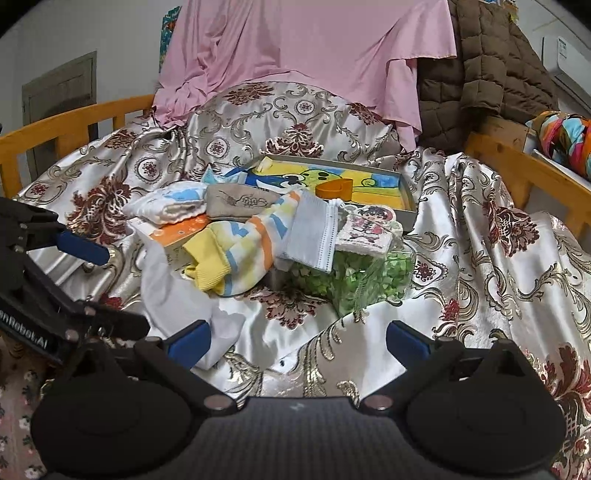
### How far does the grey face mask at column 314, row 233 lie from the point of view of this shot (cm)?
25.8 centimetres from the camera.

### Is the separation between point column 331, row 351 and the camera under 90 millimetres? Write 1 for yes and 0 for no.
0

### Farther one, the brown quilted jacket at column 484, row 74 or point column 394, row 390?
The brown quilted jacket at column 484, row 74 lies farther out.

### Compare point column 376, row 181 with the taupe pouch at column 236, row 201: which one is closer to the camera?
Going with the taupe pouch at column 236, row 201.

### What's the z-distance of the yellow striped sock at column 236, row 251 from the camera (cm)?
Maybe 26.6 centimetres.

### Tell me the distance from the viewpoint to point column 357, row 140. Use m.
It's about 0.687 metres away.

